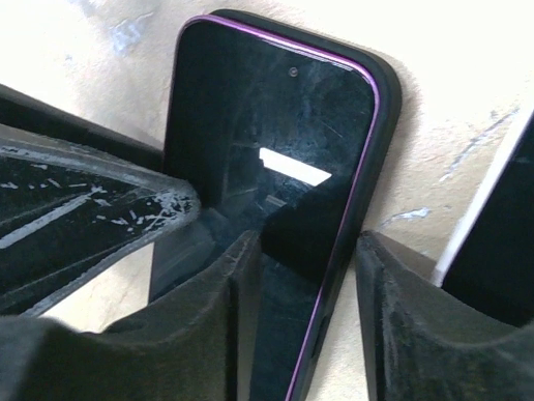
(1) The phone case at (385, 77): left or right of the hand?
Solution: right
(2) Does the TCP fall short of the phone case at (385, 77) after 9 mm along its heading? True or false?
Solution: true
